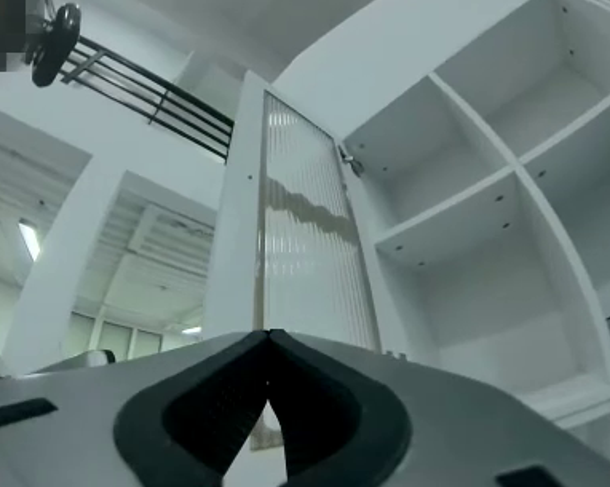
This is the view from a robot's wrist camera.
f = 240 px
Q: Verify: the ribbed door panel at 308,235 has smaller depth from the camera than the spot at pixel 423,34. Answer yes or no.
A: Yes
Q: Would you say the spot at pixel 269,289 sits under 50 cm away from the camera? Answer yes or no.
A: Yes
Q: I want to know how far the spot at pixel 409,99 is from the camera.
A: 50.5 cm
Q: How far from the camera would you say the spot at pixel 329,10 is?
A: 297.0 cm
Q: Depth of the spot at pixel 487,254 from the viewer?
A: 48.5 cm
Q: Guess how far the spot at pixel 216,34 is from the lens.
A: 259.0 cm
